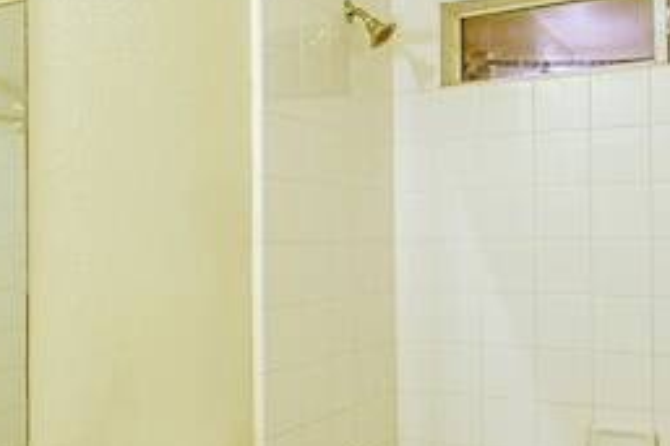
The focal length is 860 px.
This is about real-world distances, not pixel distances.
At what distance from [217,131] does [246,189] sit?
172 millimetres

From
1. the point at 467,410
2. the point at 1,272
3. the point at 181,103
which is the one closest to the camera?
the point at 1,272

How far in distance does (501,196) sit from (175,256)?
3.85 ft

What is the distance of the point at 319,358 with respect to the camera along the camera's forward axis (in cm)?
223

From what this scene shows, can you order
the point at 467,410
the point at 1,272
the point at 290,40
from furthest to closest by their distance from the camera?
the point at 467,410
the point at 290,40
the point at 1,272

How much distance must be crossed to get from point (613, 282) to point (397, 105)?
2.73 feet

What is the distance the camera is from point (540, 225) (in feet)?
8.28

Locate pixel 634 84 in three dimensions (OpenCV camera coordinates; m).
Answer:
(0.81, -0.38, 2.42)

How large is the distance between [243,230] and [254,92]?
0.33 meters

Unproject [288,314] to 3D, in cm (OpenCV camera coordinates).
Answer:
(-12, 22, 209)

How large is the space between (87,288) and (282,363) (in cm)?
68

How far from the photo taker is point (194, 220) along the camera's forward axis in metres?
1.79

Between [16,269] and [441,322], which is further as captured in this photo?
[441,322]

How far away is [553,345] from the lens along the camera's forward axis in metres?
2.51

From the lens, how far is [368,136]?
8.36ft

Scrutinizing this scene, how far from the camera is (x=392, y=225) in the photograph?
2.71 meters

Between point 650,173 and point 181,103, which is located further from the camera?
point 650,173

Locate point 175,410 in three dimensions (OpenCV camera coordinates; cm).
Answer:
(-33, 38, 173)

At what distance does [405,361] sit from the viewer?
270cm

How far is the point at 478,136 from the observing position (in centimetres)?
260

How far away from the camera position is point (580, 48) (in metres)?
2.55

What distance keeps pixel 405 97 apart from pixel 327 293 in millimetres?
763

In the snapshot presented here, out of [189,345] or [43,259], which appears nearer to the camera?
[43,259]
